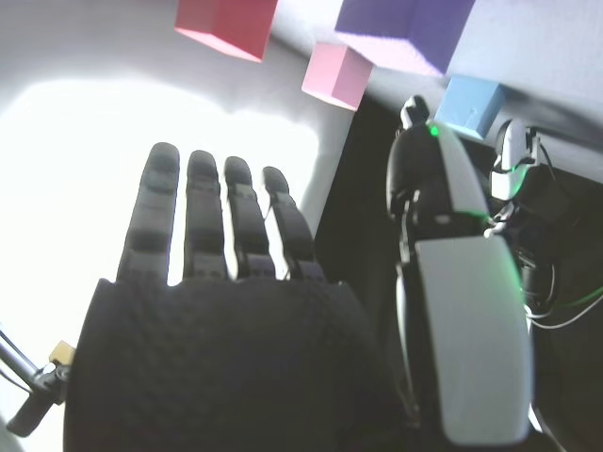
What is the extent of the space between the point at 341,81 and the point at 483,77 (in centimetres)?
17.2

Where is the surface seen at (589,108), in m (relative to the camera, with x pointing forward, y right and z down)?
(0.267, 0.273, -0.128)

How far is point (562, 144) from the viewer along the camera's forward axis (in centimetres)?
43.6

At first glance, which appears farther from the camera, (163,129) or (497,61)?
(163,129)

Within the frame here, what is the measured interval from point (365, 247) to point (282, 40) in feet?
1.882

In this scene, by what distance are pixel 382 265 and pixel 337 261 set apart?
0.129 meters

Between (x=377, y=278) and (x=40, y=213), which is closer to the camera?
(x=40, y=213)

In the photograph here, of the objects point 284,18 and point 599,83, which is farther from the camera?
point 284,18

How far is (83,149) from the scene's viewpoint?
387 millimetres

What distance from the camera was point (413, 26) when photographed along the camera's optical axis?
13.7cm

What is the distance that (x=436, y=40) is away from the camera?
152 mm

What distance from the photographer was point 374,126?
80.1cm

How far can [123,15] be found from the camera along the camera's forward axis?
0.344m

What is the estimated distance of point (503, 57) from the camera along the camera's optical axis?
0.792 ft

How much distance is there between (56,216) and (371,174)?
0.731 meters

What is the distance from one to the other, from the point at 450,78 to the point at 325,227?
0.582 meters

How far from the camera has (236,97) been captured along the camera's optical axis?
19.63 inches

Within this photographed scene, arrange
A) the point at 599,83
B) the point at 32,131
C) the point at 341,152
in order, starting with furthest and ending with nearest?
the point at 341,152 > the point at 32,131 > the point at 599,83

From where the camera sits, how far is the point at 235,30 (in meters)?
0.260

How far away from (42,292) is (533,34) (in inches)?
25.14

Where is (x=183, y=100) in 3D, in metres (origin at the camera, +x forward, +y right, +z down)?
(0.443, -0.180, -0.214)

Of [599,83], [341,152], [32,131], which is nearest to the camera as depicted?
[599,83]

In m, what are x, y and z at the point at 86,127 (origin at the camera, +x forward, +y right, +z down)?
(0.377, -0.283, -0.151)
